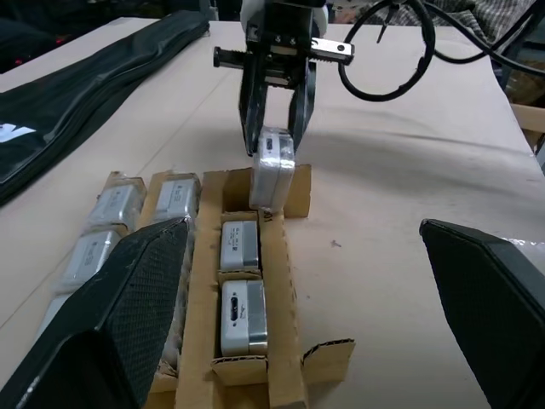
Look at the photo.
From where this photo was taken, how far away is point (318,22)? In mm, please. 249 mm
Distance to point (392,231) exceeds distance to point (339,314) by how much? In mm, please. 49 mm
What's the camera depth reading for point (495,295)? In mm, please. 68 mm
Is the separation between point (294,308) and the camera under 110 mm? nope
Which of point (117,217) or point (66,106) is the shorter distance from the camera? point (117,217)
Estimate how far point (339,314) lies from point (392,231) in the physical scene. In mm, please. 87 mm
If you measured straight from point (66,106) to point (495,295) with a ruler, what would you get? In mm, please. 458 mm
